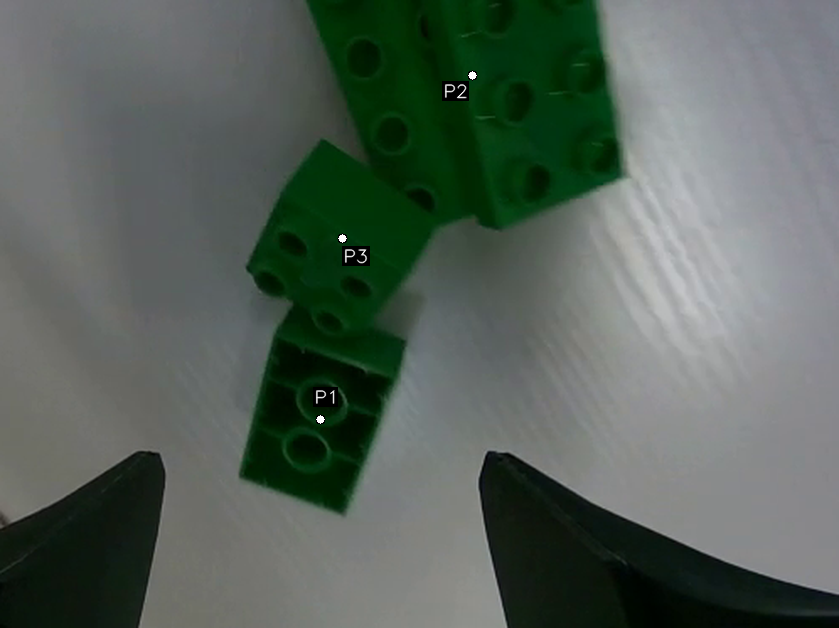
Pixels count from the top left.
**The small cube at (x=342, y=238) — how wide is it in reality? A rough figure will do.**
0.03 m

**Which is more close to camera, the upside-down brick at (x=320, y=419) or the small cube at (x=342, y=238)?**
the small cube

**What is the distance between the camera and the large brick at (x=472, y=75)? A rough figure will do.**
0.12 m

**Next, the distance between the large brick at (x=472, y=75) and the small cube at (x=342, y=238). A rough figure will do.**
0.04 m

